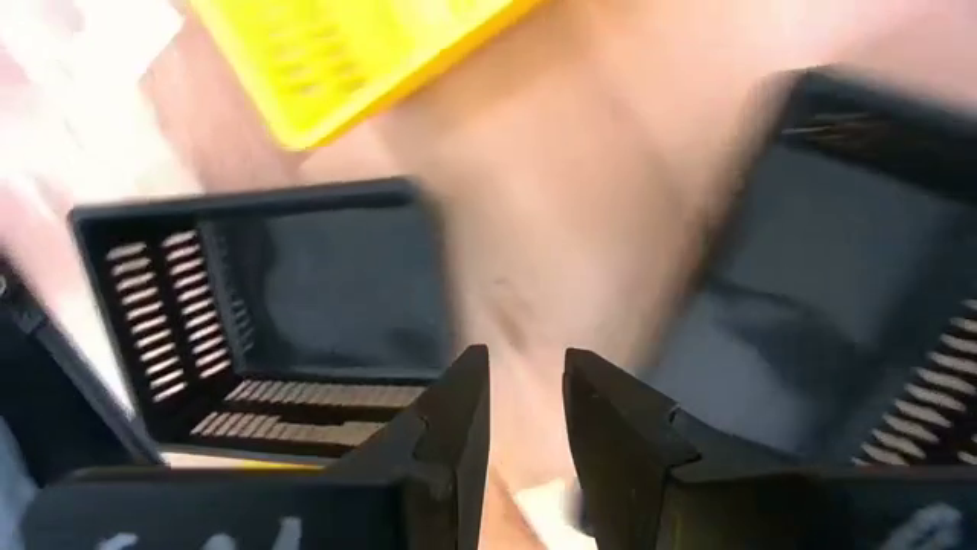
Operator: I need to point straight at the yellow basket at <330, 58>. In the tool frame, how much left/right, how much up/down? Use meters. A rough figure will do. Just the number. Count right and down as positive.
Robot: (-0.07, -0.07)
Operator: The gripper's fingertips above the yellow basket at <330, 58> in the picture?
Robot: no
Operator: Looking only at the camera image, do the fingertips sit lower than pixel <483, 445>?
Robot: no
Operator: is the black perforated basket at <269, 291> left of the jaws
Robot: yes
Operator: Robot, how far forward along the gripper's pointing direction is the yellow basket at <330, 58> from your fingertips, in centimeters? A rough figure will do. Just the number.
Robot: 11
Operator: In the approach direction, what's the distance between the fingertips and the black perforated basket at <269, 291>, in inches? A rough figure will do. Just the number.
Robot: 5
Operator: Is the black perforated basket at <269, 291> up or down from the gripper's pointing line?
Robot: down
